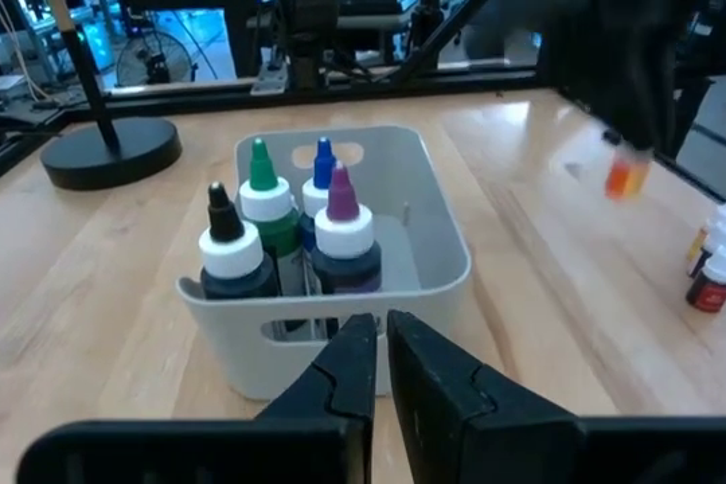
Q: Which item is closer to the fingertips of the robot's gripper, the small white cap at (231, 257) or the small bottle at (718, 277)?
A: The small white cap.
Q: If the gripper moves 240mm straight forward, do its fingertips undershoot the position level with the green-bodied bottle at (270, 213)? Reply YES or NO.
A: NO.
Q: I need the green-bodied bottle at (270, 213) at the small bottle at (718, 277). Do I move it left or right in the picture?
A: Right.
